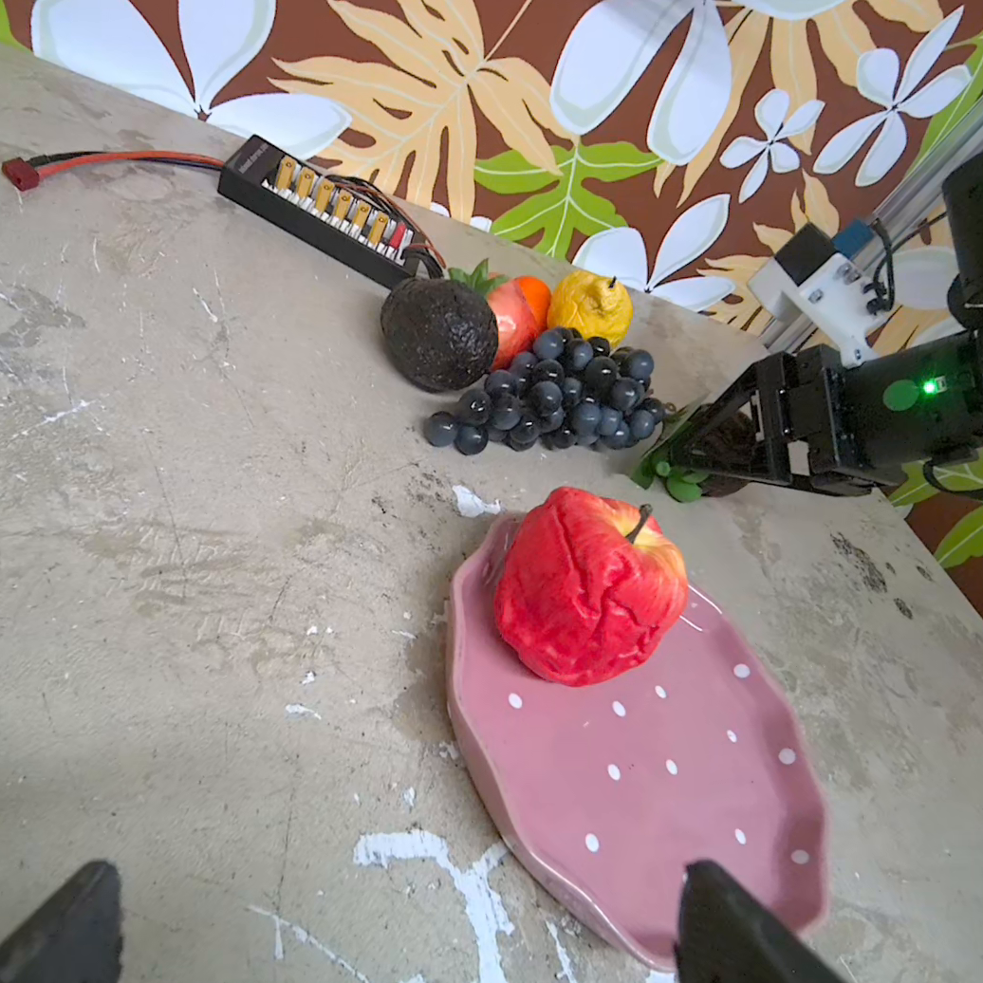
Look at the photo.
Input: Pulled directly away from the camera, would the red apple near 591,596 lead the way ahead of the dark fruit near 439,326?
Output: No
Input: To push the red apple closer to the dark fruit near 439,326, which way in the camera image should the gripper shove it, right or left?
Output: Left
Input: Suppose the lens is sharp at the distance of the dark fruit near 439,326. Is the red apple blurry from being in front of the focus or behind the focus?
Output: In front of the focus
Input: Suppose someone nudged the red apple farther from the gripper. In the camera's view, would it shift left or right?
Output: Right
